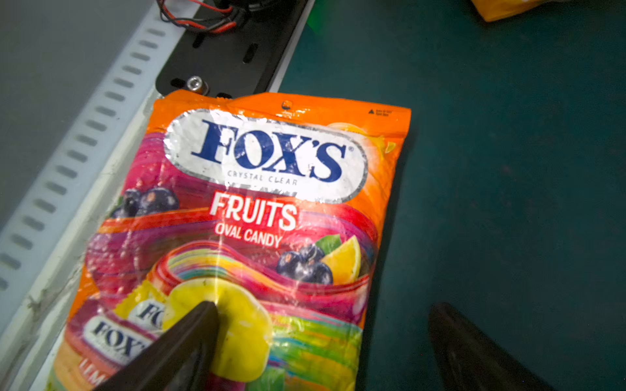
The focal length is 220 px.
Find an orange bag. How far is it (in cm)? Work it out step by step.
Location: (244, 222)
Edges: (103, 222), (370, 279)
Span in the image = sqrt((370 - 103)**2 + (279 - 222)**2) = 273 px
True span ~ 12.3 cm
Depth = focal length * true span / span in the image = 220 * 12.3 / 273 = 9.9 cm
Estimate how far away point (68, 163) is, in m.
0.146
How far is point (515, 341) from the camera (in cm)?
10.8
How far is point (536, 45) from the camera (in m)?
0.152
